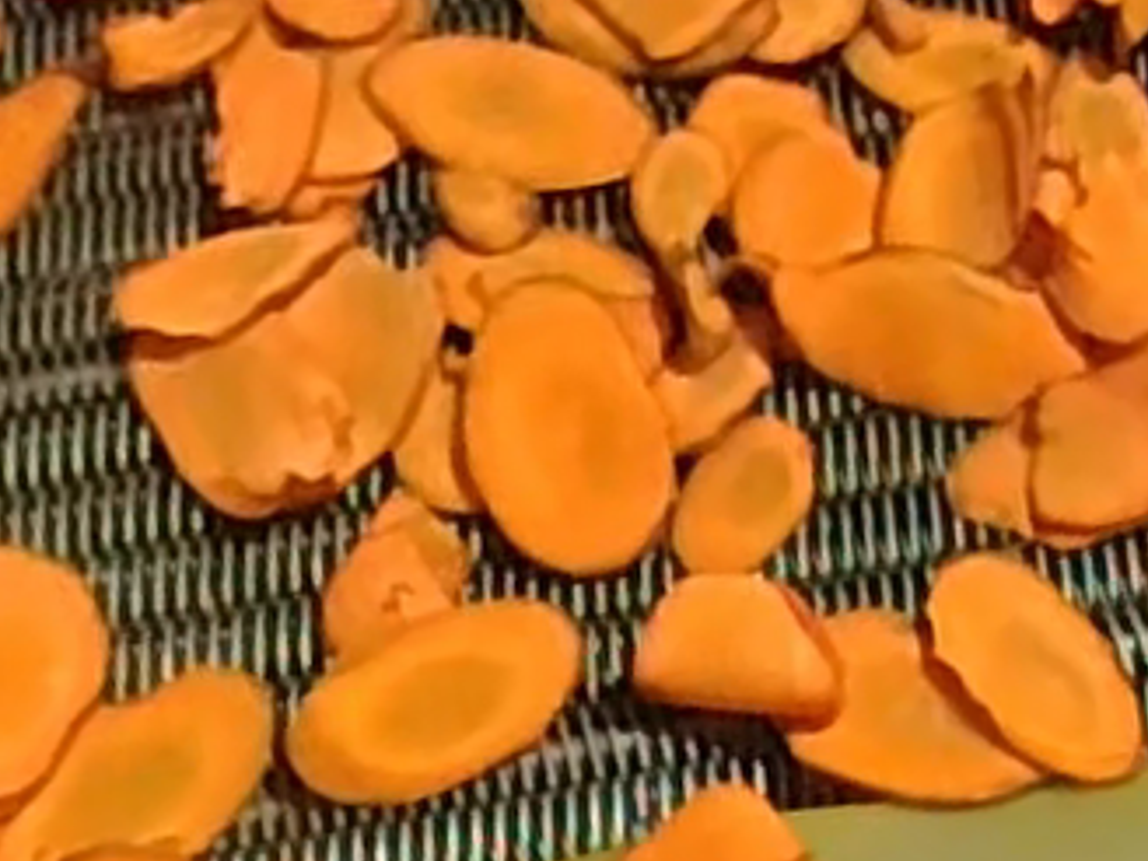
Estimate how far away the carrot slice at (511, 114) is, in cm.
52.3
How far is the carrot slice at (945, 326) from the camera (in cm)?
48.8
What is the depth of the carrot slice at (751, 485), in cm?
47.9
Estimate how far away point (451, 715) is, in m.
0.458
